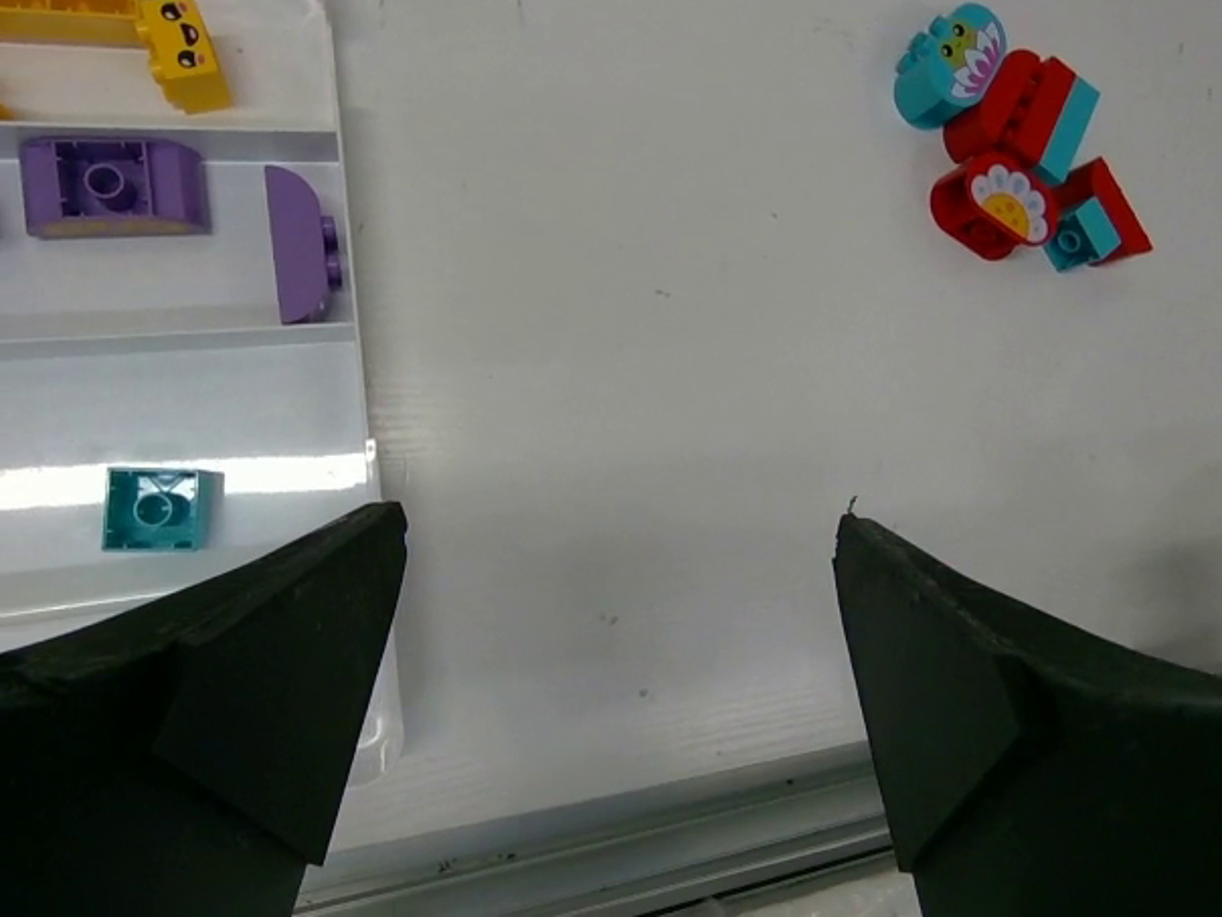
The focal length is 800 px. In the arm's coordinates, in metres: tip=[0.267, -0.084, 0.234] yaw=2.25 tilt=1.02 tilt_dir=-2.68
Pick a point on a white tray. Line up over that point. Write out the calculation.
White tray: at (146, 349)
Spot straight below the gripper: (477, 520)
Error right in the image: about -0.134 m
Error up in the image: about 0.067 m
Image right, in the arm's axes = (cos(yaw), sin(yaw)) = (cos(2.25), sin(2.25)) = (-0.628, 0.778)
Image up, in the arm's axes = (-sin(yaw), cos(yaw)) = (-0.778, -0.628)
Move = error right * image right + error up * image up = -0.134 * (-0.628, 0.778) + 0.067 * (-0.778, -0.628) = (0.032, -0.146) m
New position = tip + move = (0.267, -0.084) + (0.032, -0.146) = (0.299, -0.230) m
Length of the move = sqrt(0.032^2 + (-0.146)^2) = 0.149 m
Lined up before moving (within 0.02 m)? 0.149 >= 0.02, so no
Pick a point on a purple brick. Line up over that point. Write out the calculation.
Purple brick: at (88, 187)
Spot straight below the gripper: (477, 520)
Error right in the image: about -0.153 m
Error up in the image: about 0.125 m
Image right, in the arm's axes = (cos(yaw), sin(yaw)) = (cos(2.25), sin(2.25)) = (-0.628, 0.778)
Image up, in the arm's axes = (-sin(yaw), cos(yaw)) = (-0.778, -0.628)
Move = error right * image right + error up * image up = -0.153 * (-0.628, 0.778) + 0.125 * (-0.778, -0.628) = (-0.001, -0.198) m
New position = tip + move = (0.267, -0.084) + (-0.001, -0.198) = (0.266, -0.282) m
Length of the move = sqrt((-0.001)^2 + (-0.198)^2) = 0.198 m
Lined up before moving (within 0.02 m)? 0.198 >= 0.02, so no
